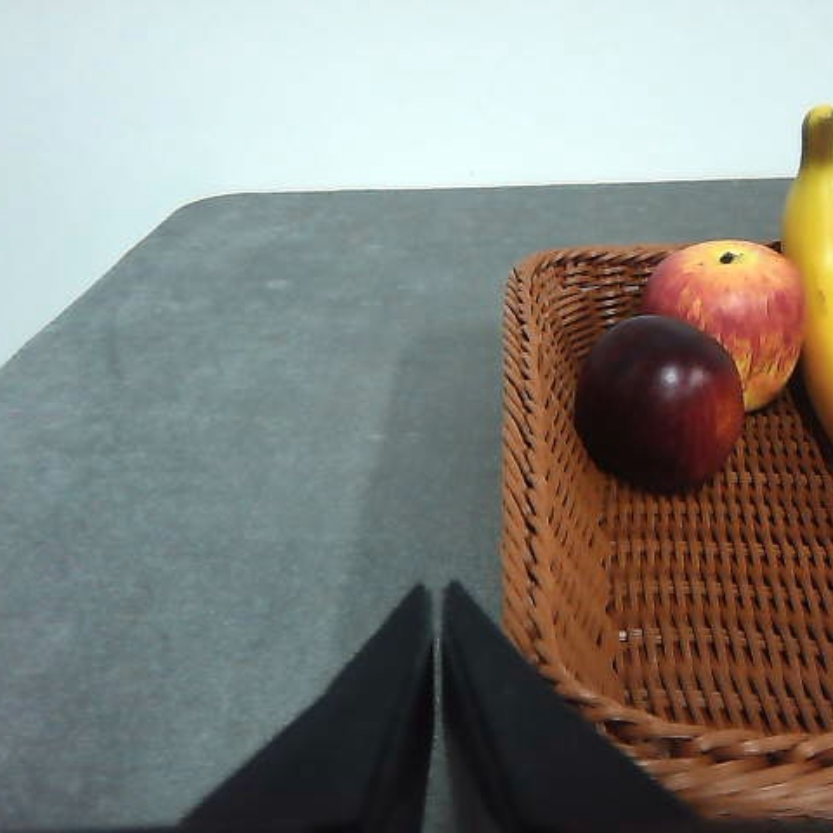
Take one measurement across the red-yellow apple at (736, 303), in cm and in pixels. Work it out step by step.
Actual size ≈ 6.8 cm
Endpoints: (682, 248), (795, 363)
Apparent size = √((795 − 682)² + (363 − 248)²) = 161 px
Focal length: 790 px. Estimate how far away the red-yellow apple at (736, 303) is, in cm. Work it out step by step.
Distance = focal length × actual size ÷ apparent size = 790 × 6.8 ÷ 161 = 33.4 cm
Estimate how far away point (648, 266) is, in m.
0.389
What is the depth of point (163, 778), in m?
0.229
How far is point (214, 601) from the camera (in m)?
0.287
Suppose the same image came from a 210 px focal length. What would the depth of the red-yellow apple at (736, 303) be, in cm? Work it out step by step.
Distance = focal length × actual size ÷ apparent size = 210 × 6.8 ÷ 161 = 8.9 cm
